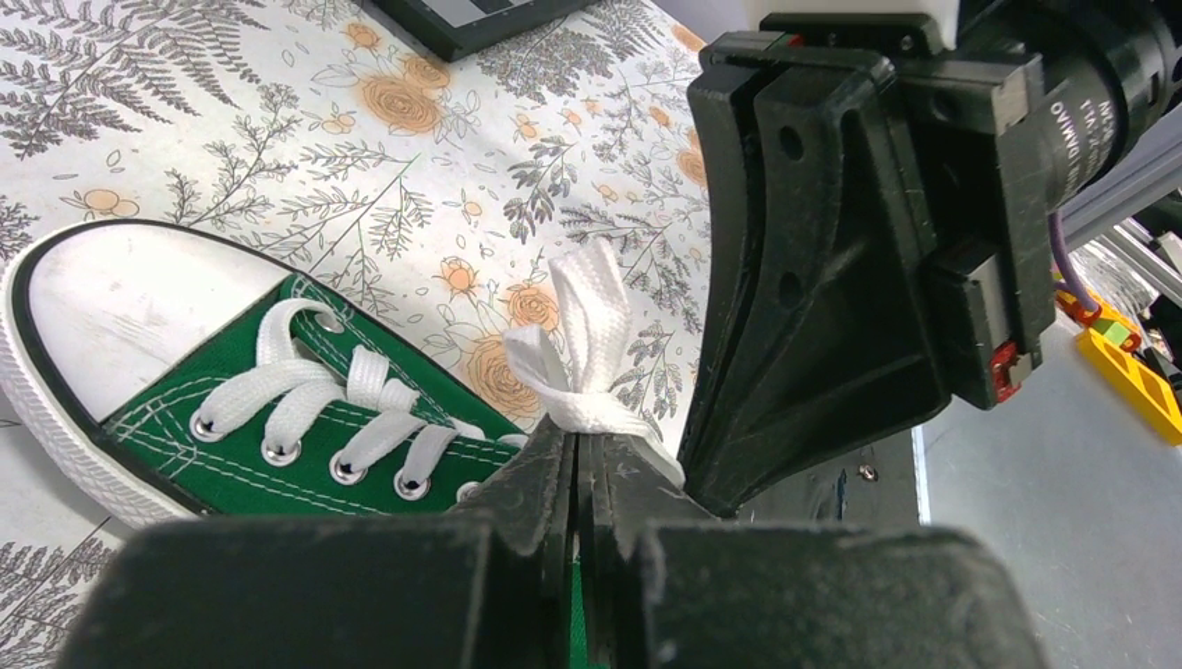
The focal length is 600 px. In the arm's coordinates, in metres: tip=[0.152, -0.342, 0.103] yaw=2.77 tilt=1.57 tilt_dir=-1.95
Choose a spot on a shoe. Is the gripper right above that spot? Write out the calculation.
Shoe: pixel (219, 396)
Where the gripper would land: (464, 541)
Error right in the picture ≈ -0.083 m
Error up in the picture ≈ 0.005 m
Picture right, in the arm's axes = (cos(yaw), sin(yaw)) = (cos(2.77), sin(2.77)) = (-0.932, 0.363)
Picture up, in the arm's axes = (-sin(yaw), cos(yaw)) = (-0.363, -0.932)
Move = error right * picture right + error up * picture up = -0.083 * (-0.932, 0.363) + 0.005 * (-0.363, -0.932) = (0.076, -0.035) m
New position = tip + move = (0.152, -0.342) + (0.076, -0.035) = (0.228, -0.377) m
Distance to move = sqrt(0.076^2 + (-0.035)^2) = 0.084 m
Lined up (within 0.02 m)? 0.084 >= 0.02, so no
